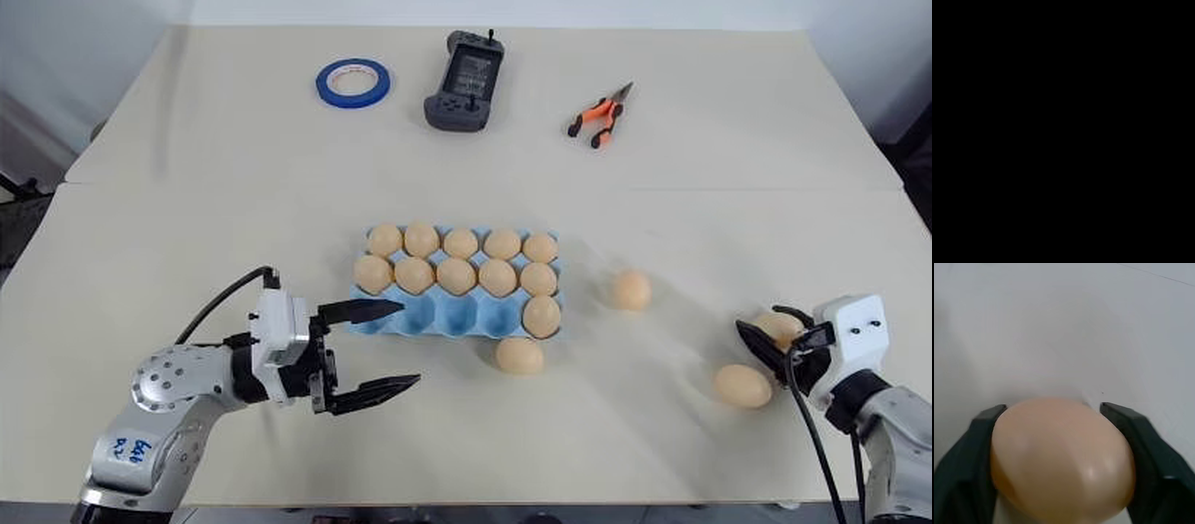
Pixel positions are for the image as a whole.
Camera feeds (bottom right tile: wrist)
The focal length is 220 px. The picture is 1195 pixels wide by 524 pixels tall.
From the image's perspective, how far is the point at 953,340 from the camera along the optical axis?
13.3cm

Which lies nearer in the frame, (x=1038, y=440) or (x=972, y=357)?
(x=1038, y=440)

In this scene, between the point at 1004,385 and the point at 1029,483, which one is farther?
the point at 1004,385

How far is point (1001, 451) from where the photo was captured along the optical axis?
65mm

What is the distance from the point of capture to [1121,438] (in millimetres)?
72

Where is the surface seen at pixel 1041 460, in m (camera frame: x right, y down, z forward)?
(-0.007, 0.019, 0.061)

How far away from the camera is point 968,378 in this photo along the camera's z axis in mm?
120

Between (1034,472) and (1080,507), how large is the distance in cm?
1.6

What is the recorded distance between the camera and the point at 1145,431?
0.071 meters

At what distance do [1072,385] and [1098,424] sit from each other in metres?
0.059

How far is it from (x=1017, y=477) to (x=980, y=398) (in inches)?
2.60

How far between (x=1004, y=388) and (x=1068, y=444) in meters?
0.070

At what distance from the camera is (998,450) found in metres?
0.065

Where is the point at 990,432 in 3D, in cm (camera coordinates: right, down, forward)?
(-2.5, 1.3, 6.9)

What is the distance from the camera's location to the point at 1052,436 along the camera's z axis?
0.209ft

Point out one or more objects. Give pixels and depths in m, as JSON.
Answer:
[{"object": "egg", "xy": [1060, 461], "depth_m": 0.061}]

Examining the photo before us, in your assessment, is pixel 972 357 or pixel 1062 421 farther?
pixel 972 357

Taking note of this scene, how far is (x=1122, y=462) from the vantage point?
0.066m
